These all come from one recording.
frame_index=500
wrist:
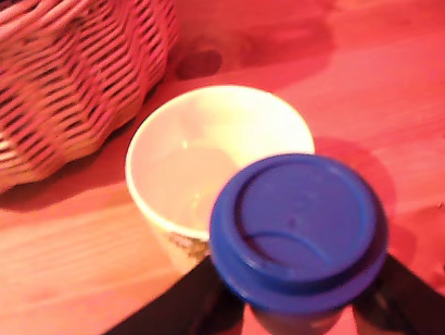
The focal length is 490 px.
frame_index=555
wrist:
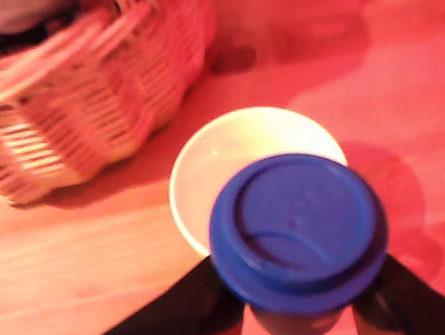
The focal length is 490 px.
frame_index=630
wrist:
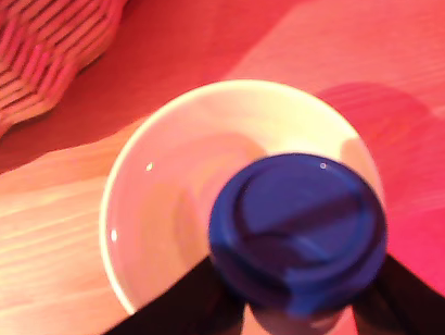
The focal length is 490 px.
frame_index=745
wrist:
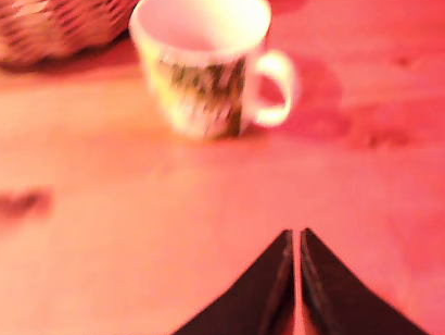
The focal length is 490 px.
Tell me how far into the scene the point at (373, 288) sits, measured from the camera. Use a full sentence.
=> In camera coordinates, the point at (373, 288) has a depth of 270 millimeters.
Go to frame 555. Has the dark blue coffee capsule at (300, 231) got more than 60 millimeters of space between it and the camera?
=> yes
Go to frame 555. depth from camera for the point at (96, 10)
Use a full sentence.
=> The point at (96, 10) is at a depth of 227 millimeters.
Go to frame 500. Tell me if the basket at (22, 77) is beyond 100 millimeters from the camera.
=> yes
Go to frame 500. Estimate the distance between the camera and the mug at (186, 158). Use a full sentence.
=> The mug at (186, 158) sits 260 millimeters from the camera.
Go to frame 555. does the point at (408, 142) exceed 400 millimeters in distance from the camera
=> no
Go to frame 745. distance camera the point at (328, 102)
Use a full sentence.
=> As far as I can tell, the point at (328, 102) is 357 millimeters from the camera.
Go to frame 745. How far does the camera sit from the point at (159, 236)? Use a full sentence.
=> The z-distance from the camera to the point at (159, 236) is 293 millimeters.
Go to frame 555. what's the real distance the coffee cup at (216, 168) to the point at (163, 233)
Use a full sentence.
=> The straight-line distance between the coffee cup at (216, 168) and the point at (163, 233) is 66 millimeters.
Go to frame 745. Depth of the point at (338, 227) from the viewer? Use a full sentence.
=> The point at (338, 227) is at a depth of 293 millimeters.
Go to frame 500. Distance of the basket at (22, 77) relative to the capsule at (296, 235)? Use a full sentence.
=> The 3D distance between the capsule at (296, 235) and the basket at (22, 77) comes to 182 millimeters.
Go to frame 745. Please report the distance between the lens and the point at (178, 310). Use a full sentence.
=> Seen from the camera, the point at (178, 310) lies at a depth of 267 millimeters.
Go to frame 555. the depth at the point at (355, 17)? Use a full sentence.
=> The point at (355, 17) appears at a camera distance of 369 millimeters.
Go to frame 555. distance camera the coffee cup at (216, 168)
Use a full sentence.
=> Along the camera's viewing axis, the coffee cup at (216, 168) is 257 millimeters out.
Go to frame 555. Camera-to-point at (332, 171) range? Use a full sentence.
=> Seen from the camera, the point at (332, 171) lies at a depth of 100 millimeters.
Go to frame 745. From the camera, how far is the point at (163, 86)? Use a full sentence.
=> The camera's distance to the point at (163, 86) comes out to 299 millimeters.
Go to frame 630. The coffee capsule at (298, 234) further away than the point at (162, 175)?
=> no
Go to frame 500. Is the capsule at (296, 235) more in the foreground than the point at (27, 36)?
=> yes
